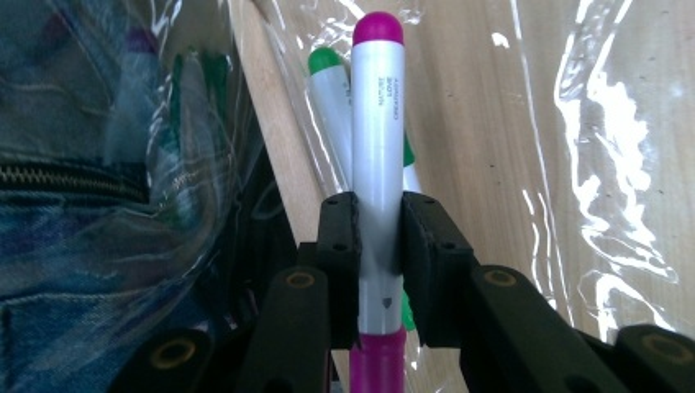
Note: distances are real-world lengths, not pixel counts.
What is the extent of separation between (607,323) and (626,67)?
0.12 meters

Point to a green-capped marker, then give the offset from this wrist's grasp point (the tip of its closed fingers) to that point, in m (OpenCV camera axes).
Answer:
[331,99], offset (-0.015, -0.048, 0.039)

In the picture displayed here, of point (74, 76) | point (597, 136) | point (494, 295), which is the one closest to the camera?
point (494, 295)

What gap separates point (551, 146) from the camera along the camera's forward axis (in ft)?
0.50

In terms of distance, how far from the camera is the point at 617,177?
152mm

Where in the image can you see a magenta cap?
[377,364]

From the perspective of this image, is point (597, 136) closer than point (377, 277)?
No

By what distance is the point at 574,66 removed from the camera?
144 mm

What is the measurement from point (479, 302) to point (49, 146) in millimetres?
180

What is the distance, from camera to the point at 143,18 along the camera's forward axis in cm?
19.8

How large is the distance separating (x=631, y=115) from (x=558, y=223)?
53 mm

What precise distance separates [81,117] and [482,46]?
19.0 cm

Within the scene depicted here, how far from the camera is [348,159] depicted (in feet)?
0.51

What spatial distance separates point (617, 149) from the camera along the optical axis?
14.9 cm

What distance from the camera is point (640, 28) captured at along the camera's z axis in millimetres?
137

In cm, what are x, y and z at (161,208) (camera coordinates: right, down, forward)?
(-10.2, 0.7, 19.5)

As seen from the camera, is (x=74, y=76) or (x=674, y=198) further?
(x=74, y=76)

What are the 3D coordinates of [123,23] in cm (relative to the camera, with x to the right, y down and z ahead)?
(-12.7, -9.9, 20.2)

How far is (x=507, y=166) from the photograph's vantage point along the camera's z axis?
158 mm
